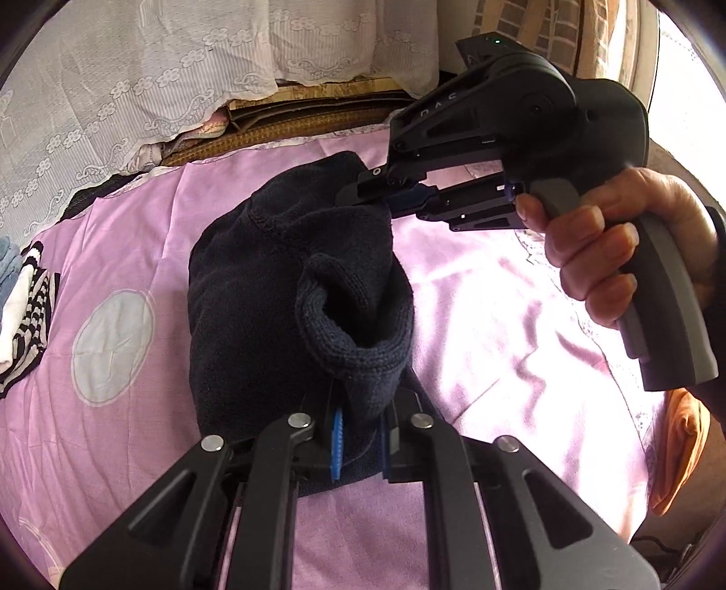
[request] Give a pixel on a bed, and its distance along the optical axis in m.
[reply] (136,218), 0.345 metres
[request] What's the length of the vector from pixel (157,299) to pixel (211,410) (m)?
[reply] Around 0.224 metres
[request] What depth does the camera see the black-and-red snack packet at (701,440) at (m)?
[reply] Not in view
